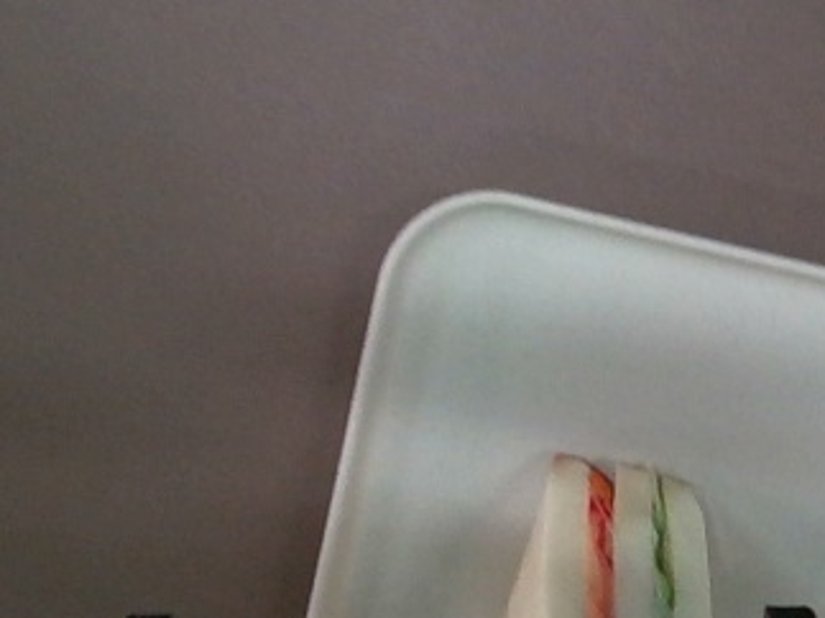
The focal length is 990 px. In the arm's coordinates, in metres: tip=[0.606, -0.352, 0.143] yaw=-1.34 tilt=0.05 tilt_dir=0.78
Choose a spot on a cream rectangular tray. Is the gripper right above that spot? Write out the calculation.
Cream rectangular tray: pixel (484, 300)
Where the gripper would land: (509, 379)
Offset right in the picture ~ -0.008 m
Offset up in the picture ~ 0.024 m
Picture right, in the arm's axes = (cos(yaw), sin(yaw)) = (cos(-1.34), sin(-1.34)) = (0.229, -0.973)
Picture up, in the arm's axes = (-sin(yaw), cos(yaw)) = (0.973, 0.229)
Move = offset right * picture right + offset up * picture up = -0.008 * (0.229, -0.973) + 0.024 * (0.973, 0.229) = (0.022, 0.013) m
New position = tip + move = (0.606, -0.352) + (0.022, 0.013) = (0.628, -0.339) m
Length of the move = sqrt(0.022**2 + 0.013**2) = 0.026 m
Lined up (within 0.02 m)? 0.026 >= 0.02, so no
